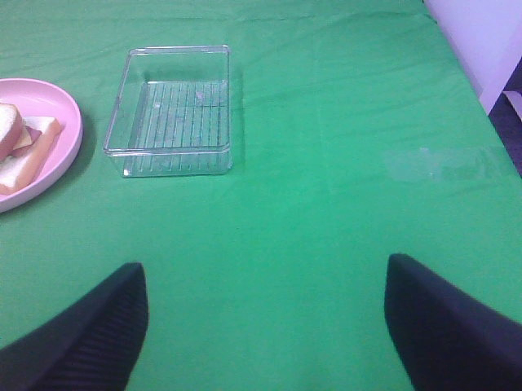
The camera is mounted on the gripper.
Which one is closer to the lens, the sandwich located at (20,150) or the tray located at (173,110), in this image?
It looks like the sandwich is nearer.
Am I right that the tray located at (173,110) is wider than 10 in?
No.
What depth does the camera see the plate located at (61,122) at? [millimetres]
That's 506 mm.
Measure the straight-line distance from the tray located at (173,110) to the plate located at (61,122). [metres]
Roughly 0.135 m.
